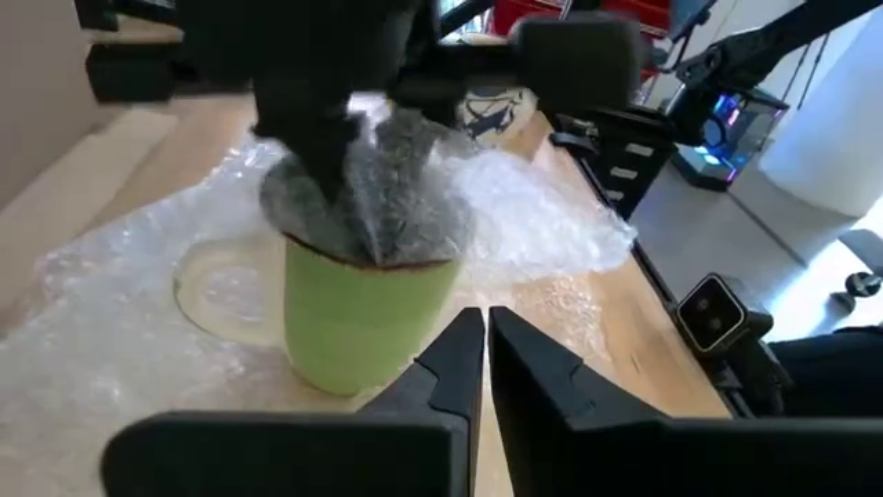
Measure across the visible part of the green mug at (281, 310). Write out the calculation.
Actual size ≈ 10.1 cm
Edges: (174, 295), (427, 331)
Size in pixels = √((427 - 174)² + (331 - 295)²) = 256 px
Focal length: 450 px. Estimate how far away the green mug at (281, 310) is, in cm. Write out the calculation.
Depth = focal length · actual size / size in pixels = 450 · 10.1 / 256 = 17.8 cm
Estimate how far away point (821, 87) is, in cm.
253.6
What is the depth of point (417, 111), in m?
0.16
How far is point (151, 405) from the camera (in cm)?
20.5
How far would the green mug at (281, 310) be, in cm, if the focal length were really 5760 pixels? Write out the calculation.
Depth = focal length · actual size / size in pixels = 5760 · 10.1 / 256 = 227.2 cm
